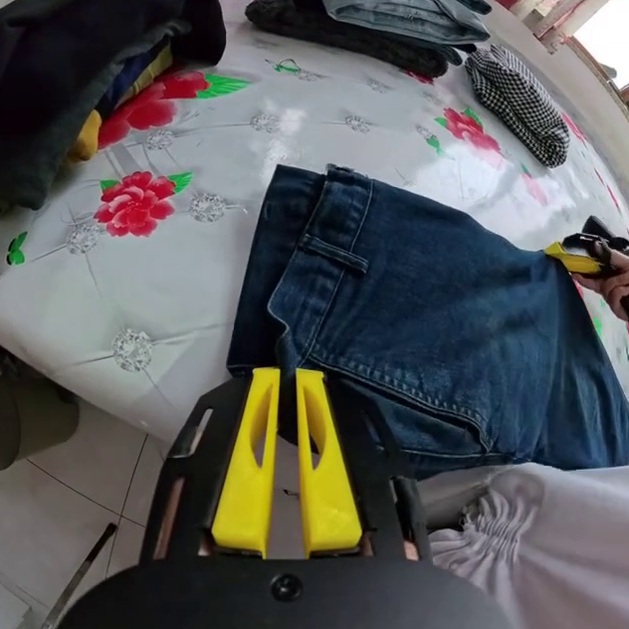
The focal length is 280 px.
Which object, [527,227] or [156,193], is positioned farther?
[527,227]

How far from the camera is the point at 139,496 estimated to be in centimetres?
89.0

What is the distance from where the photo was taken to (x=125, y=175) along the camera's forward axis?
10.46 inches

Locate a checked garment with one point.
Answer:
[518,104]

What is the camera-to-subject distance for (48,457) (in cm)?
81.5

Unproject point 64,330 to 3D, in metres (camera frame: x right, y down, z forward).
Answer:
(-0.240, 0.003, 0.204)

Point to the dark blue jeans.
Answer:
(430,322)

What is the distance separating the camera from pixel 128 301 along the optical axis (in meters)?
0.23

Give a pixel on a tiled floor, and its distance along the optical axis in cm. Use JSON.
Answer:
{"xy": [71, 502], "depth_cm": 78.3}

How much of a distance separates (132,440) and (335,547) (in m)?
1.28

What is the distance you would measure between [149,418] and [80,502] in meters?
1.31

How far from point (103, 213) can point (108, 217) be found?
11 millimetres

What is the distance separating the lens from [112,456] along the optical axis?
909 millimetres

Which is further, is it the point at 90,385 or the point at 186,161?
the point at 186,161

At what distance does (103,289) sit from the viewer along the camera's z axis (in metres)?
0.22

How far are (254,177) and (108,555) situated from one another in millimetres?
1579

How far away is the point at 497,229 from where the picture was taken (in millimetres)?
408

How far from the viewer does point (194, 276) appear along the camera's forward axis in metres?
0.25

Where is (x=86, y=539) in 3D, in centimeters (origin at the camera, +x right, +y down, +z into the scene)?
(-108.5, 100.3, 73.4)

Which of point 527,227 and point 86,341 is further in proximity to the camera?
point 527,227
